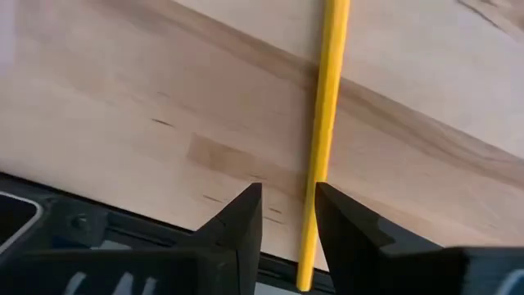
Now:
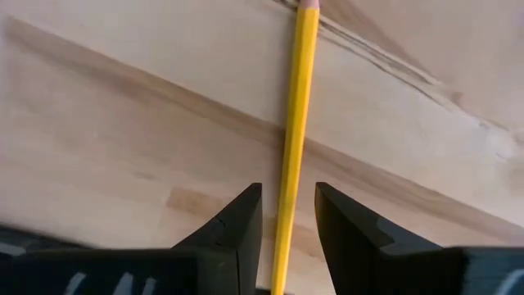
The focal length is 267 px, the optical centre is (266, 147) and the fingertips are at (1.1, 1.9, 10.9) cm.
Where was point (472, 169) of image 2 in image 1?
out of view
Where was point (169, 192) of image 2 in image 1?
[188, 142]
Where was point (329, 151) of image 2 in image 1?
[369, 94]
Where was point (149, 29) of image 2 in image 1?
out of view
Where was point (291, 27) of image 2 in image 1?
out of view
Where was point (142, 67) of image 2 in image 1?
out of view
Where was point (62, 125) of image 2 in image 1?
[76, 62]
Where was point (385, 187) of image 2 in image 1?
[433, 140]
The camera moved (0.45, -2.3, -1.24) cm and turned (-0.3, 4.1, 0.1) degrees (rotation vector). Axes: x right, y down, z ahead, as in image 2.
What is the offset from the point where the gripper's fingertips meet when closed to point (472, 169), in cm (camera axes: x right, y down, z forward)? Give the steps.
Match in image 1: out of view, so can't triangulate
Depth ≈ 12.7 cm
Right of the camera = (x − centre x) × depth / focal length = (472 − 266) × 12.7 / 267 = 9.8 cm
Down from the camera = (y − centre y) × depth / focal length = (169 − 147) × 12.7 / 267 = 1.0 cm
From the fingertips = (right, down, depth) − fingertips = (9.8, 1.0, 12.7) − (1.1, 1.9, 10.9) = (8.7, -0.9, 1.8) cm
Between the fingers? no
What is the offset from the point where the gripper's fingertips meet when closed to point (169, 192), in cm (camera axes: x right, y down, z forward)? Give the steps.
Match in image 1: (188, 142)
Lens distortion: small
Without the rotation = (188, 142) rotated by (0.3, -4.1, -0.1) degrees = (167, 141)
Parallax in y = 141 − 192 = -51 px
Pixels from centre = 141 − 147 = -6 px
Depth = (focal length × move down − pixels from centre × move ahead) / parallax = (267 × (-2.3) − (-6) × (-1.24)) / (-51) = (-614.1 − 7.44) / (-51) = -621.54 / (-51) = 12.2 cm
Right of the camera = (x − centre x) × depth / focal length = (169 − 266) × 12.2 / 267 = -4.4 cm
Down from the camera = (y − centre y) × depth / focal length = (192 − 147) × 12.2 / 267 = 2.1 cm
From the fingertips = (right, down, depth) − fingertips = (-4.4, 2.1, 12.2) − (1.1, 1.9, 10.9) = (-5.5, 0.2, 1.3) cm
Between the fingers? no
